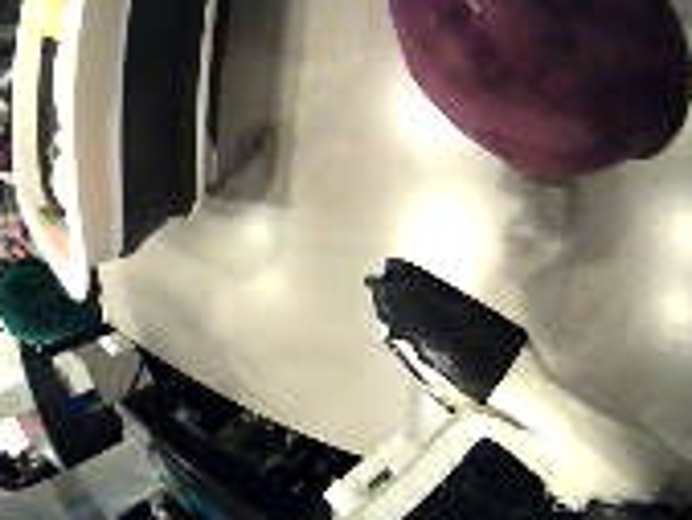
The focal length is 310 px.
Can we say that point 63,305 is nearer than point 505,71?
No

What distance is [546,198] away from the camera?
0.125 m

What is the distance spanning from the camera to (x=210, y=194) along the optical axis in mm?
235

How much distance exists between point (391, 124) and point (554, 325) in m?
0.133

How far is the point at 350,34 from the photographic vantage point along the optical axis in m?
0.144

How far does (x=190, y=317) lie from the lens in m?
0.306

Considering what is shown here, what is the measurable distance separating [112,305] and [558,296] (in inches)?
23.98

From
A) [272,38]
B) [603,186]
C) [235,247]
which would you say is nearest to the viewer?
[603,186]

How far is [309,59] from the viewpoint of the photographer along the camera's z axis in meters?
0.160

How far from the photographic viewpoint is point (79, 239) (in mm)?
111

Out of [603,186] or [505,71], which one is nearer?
[505,71]

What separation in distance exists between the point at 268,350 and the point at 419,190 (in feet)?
0.589

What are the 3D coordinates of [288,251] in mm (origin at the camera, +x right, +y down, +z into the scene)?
(-39, -5, 209)

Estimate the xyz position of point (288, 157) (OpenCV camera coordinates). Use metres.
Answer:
(-0.037, -0.065, 0.187)

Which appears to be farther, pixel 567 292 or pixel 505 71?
pixel 567 292

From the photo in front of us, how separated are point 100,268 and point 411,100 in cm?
57.0

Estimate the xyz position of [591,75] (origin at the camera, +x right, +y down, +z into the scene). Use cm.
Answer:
(5.4, -3.7, 4.7)

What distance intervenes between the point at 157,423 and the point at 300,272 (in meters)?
0.384

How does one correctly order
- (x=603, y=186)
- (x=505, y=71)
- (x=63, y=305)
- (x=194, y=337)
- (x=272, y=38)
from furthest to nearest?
(x=63, y=305) > (x=194, y=337) > (x=272, y=38) > (x=603, y=186) > (x=505, y=71)

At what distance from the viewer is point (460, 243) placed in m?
0.151

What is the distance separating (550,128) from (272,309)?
213mm

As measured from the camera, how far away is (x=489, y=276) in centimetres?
14.8

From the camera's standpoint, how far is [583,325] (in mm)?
130
